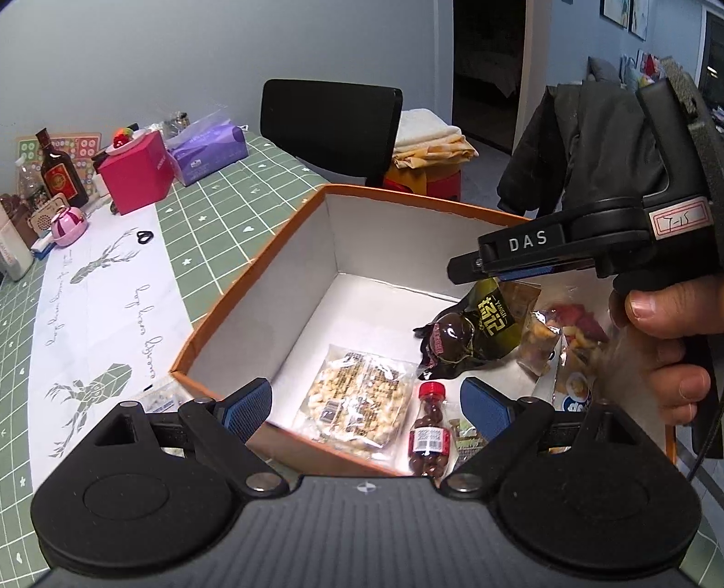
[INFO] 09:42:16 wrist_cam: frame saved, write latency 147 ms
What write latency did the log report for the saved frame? 147 ms
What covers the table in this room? A green checked tablecloth
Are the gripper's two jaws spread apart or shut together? Open
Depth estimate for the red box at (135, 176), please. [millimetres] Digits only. 518
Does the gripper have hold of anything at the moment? No, nothing
